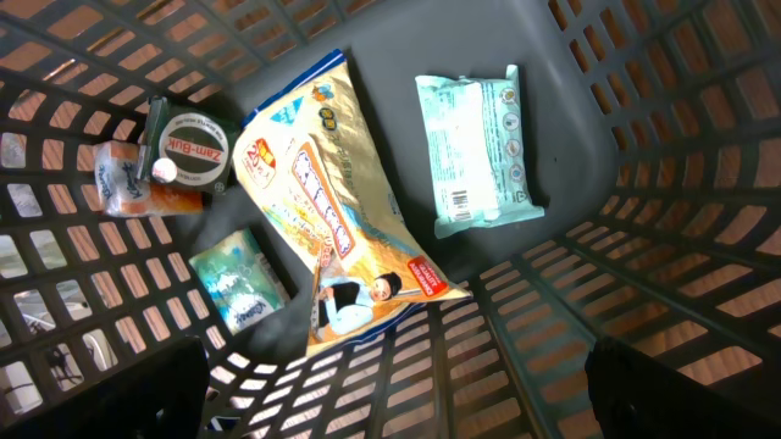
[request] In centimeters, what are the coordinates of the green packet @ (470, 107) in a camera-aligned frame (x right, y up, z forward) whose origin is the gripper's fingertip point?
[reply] (5.8, 11.7, 19.9)
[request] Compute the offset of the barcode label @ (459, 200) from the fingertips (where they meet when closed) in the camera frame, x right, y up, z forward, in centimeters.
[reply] (5.2, 4.9, 21.0)
